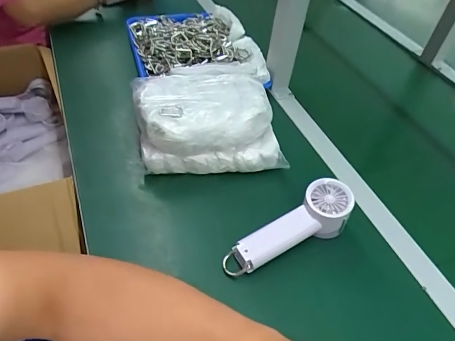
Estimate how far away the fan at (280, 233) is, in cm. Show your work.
Endpoints: (233, 276), (347, 186)
Real span ≈ 19.9 cm
Span in pixels = √((347 − 233)² + (276 − 186)²) = 145 px
Focal length ≈ 370 px
Distance from the camera = focal length × real span ÷ span in pixels = 370 × 19.9 ÷ 145 = 50.8 cm
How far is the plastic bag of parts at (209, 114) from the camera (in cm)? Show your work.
Endpoints: (135, 116), (272, 116)
Real span ≈ 22.8 cm
Span in pixels = 272 − 135 = 137 px
Distance from the camera = focal length × real span ÷ span in pixels = 370 × 22.8 ÷ 137 = 61.6 cm
